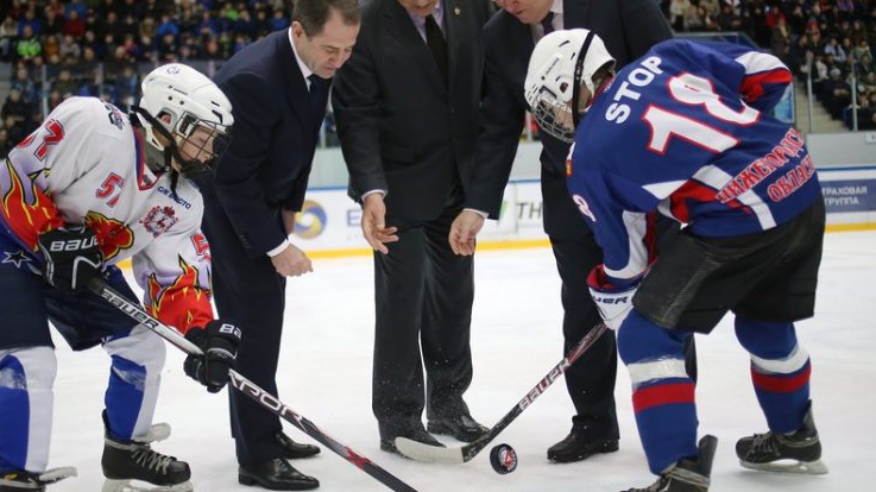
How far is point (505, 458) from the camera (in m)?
2.62
